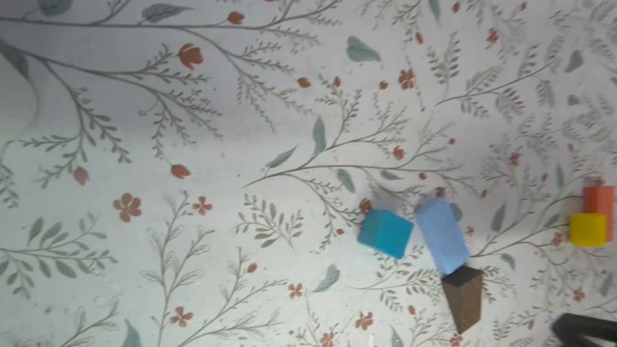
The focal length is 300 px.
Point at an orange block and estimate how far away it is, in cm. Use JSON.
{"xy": [598, 196], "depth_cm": 33.2}
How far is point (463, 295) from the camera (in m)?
0.271
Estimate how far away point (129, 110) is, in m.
0.197
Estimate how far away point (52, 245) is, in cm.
18.8
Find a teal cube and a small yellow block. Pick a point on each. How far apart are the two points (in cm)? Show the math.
Teal cube: at (386, 231), depth ≈ 23.1 cm
Small yellow block: at (587, 224), depth ≈ 32.4 cm
Difference across the image ≈ 23.5 cm
Depth difference = 32.4 − 23.1 = 9.3 cm
Total distance = √(difference across the image² + depth difference²) = √(23.5² + 9.3²) = 25.3 cm
